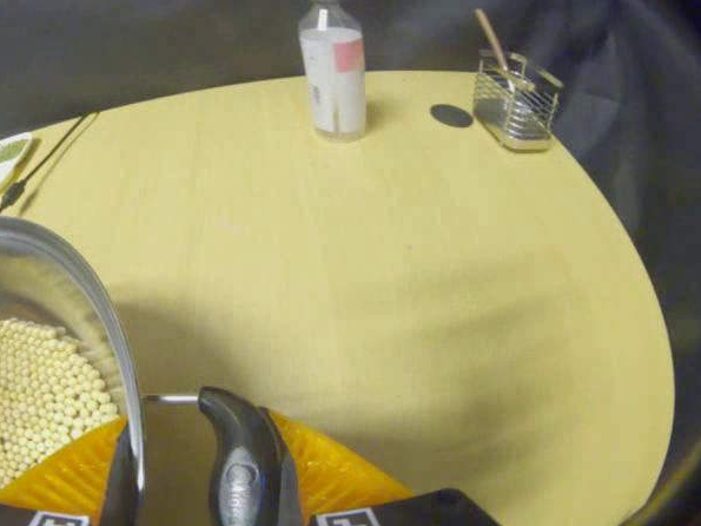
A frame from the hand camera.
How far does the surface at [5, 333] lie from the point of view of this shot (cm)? 14.9 centimeters
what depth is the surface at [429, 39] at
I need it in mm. 490 millimeters
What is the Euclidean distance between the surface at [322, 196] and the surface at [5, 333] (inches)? 11.6 inches
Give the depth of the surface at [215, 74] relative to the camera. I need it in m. 0.470 meters
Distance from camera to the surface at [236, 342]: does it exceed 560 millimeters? no
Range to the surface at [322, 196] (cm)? 35.4 centimeters
